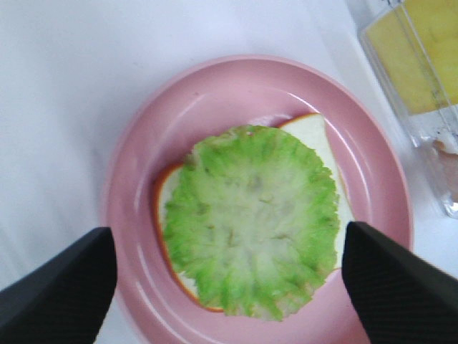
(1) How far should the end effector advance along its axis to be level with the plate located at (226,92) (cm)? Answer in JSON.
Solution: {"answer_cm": 14}
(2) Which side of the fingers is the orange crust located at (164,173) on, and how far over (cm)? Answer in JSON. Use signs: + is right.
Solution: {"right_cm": -4}
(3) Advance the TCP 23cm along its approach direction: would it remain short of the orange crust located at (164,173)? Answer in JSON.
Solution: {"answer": false}
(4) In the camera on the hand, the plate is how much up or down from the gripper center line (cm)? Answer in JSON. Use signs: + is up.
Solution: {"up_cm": 3}
